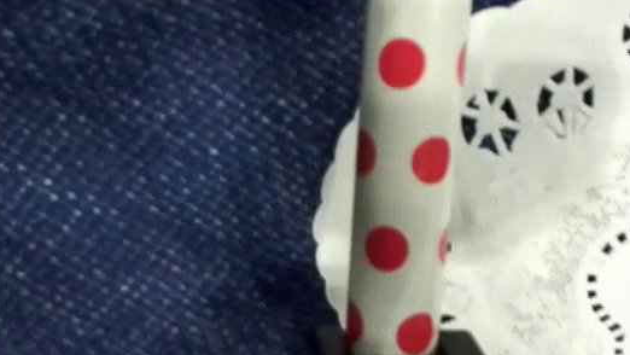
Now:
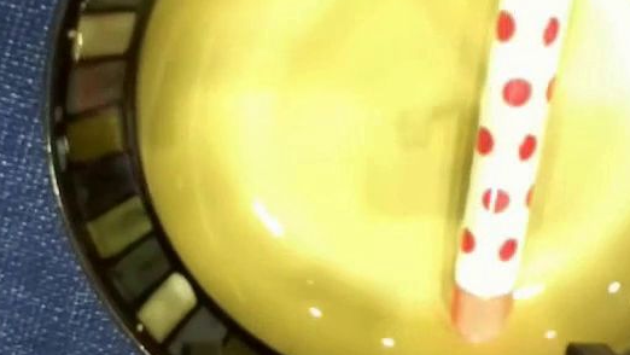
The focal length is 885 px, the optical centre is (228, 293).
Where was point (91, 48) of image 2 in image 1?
out of view
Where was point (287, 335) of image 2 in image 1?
out of view
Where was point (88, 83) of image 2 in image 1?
out of view
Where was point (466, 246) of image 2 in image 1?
out of view
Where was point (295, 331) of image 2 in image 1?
out of view
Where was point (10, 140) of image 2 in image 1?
out of view
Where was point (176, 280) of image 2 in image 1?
out of view
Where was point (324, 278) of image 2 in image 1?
out of view
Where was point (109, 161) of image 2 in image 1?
out of view
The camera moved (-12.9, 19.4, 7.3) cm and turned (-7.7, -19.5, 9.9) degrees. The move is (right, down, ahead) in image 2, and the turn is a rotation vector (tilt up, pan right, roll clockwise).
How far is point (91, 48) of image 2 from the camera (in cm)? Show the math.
Match in image 1: out of view, so can't triangulate
Depth ≈ 21.7 cm
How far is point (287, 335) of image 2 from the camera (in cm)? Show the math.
Match in image 1: out of view, so can't triangulate
Depth ≈ 27.4 cm
